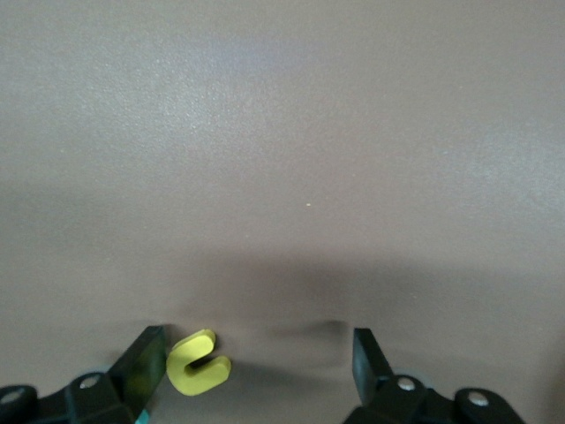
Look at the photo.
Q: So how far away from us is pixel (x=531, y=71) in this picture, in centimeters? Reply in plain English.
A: Looking through the camera, pixel (x=531, y=71) is about 15.2 centimeters away.
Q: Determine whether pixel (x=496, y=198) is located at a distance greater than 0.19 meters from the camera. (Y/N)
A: N
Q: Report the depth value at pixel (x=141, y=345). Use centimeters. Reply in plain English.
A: In camera coordinates, pixel (x=141, y=345) has a depth of 13.1 centimeters.
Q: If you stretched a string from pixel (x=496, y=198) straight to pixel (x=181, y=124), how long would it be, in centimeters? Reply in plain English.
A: distance from pixel (x=496, y=198) to pixel (x=181, y=124) is roughly 14.5 centimeters
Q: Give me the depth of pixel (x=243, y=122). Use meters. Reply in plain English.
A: The distance from the camera to pixel (x=243, y=122) is 0.150 meters.
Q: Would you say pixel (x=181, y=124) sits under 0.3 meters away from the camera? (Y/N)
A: Y
